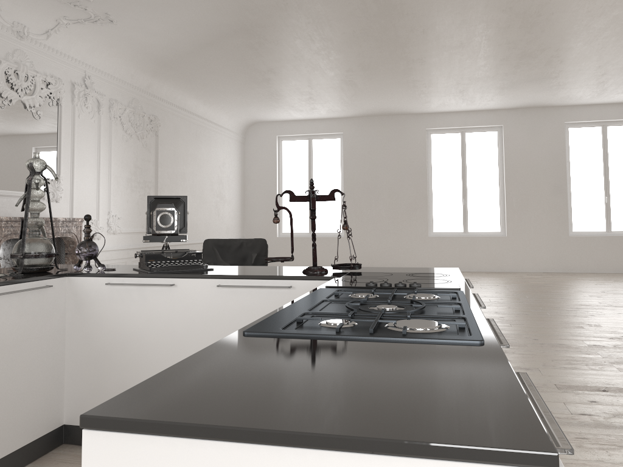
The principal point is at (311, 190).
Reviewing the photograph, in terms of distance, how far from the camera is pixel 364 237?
43.6ft

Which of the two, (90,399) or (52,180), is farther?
(52,180)

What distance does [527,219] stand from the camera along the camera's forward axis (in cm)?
1247

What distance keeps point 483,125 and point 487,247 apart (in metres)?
2.90

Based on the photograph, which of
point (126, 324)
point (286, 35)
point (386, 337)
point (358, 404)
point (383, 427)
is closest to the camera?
point (383, 427)

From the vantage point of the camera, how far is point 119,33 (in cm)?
748

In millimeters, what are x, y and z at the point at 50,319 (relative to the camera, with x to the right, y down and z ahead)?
(-1321, 654, 2725)

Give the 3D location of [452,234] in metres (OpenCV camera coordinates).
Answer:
(3.39, 1.06, 12.95)

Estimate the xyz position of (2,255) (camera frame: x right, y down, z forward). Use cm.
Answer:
(-362, 76, 631)

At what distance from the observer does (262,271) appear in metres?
2.83

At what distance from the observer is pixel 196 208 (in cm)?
1124

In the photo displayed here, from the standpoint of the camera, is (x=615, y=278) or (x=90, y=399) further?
(x=615, y=278)

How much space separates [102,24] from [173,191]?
152 inches

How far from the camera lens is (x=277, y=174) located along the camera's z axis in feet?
45.6

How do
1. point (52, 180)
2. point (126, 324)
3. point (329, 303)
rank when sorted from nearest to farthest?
point (329, 303) < point (126, 324) < point (52, 180)

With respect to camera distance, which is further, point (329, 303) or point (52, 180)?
point (52, 180)

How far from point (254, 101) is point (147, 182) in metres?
3.36

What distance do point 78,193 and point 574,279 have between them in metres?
9.24

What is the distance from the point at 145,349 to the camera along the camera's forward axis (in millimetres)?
2725

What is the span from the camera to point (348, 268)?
9.00ft

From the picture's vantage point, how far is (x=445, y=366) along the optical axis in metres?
0.91

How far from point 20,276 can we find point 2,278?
8 cm

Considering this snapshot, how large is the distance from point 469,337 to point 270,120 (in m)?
13.0
